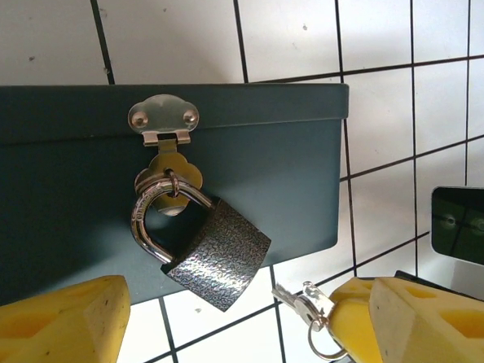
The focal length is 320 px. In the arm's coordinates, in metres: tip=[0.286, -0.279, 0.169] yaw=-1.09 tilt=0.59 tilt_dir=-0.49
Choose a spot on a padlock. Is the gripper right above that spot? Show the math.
Padlock: at (222, 260)
Going straight down, the gripper lands at: (222, 268)
Offset right in the picture ≈ 0.000 m
Offset up in the picture ≈ 0.002 m
Picture right, in the arm's axes = (cos(yaw), sin(yaw)) = (cos(-1.09), sin(-1.09)) = (0.462, -0.887)
Picture up, in the arm's axes = (-sin(yaw), cos(yaw)) = (0.887, 0.462)
Move = offset right × picture right + offset up × picture up = 0.000 × (0.462, -0.887) + 0.002 × (0.887, 0.462) = (0.002, 0.001) m
Goal = tip + move = (0.286, -0.279) + (0.002, 0.001) = (0.288, -0.278) m
Distance to move = √(0.002² + 0.001²) = 0.002 m
Lined up (within 0.02 m)? 0.002 < 0.02, so yes
